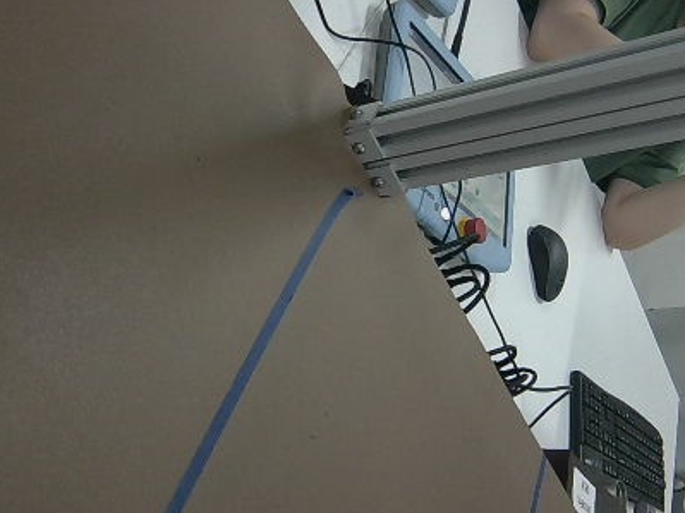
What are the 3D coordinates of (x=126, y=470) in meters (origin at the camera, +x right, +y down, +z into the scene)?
(-0.104, 0.103, 0.390)

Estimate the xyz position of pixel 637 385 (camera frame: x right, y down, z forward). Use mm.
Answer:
(541, 235, 1482)

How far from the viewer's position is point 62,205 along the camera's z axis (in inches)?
14.77

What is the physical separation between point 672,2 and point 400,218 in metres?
0.91

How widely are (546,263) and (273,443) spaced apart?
724 mm

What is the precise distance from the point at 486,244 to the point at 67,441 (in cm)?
64.4

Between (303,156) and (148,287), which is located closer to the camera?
(148,287)

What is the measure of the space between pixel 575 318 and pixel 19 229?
1.04 meters

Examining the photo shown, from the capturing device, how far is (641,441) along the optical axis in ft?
4.57

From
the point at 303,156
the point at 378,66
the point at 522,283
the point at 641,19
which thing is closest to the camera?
the point at 303,156

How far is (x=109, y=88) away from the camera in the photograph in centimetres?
40.5

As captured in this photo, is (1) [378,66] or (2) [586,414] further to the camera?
(2) [586,414]

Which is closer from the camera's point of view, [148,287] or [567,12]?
[148,287]

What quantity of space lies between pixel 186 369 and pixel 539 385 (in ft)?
2.52

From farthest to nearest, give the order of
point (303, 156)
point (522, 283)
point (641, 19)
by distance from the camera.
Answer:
point (641, 19) > point (522, 283) > point (303, 156)

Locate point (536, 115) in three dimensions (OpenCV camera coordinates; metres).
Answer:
(0.123, -0.090, 0.505)

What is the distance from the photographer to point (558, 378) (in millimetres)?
1164

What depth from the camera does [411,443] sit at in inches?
24.01

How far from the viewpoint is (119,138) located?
0.41 m

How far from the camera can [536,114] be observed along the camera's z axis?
50.4 cm

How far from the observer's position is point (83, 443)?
0.37m

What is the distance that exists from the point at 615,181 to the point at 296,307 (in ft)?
3.57

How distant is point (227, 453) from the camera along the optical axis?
448 millimetres
